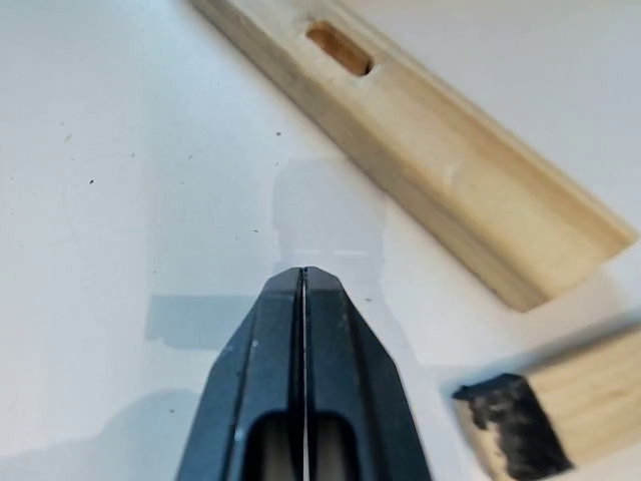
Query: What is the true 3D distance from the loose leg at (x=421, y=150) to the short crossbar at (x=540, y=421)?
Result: It comes to 8.5 centimeters.
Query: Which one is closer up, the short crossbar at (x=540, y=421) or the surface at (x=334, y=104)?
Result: The nearer one is the short crossbar at (x=540, y=421).
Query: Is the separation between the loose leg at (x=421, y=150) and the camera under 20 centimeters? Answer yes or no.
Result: yes
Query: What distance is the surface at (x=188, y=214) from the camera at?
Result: Close to 12.1 centimeters.
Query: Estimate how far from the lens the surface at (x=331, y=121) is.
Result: 11.8 centimeters, roughly.
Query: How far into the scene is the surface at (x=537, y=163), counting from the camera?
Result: I'd say 9.2 centimeters.
